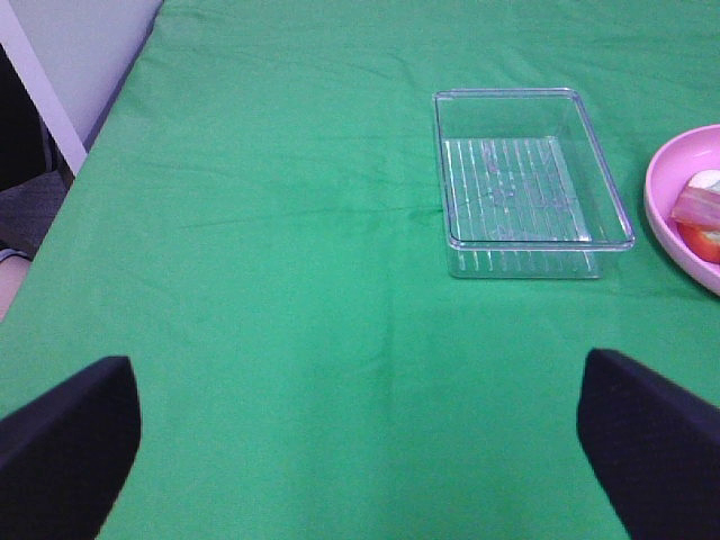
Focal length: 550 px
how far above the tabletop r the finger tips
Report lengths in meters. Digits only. 0.244
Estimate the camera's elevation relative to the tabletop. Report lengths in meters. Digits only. 0.357
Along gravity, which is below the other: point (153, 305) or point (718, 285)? point (153, 305)
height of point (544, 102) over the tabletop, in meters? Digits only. 0.035
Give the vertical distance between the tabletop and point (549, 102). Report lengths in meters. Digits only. 0.036
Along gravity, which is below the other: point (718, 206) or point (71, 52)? point (718, 206)
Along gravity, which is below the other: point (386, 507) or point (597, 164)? point (386, 507)
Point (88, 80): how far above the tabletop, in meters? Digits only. 0.020
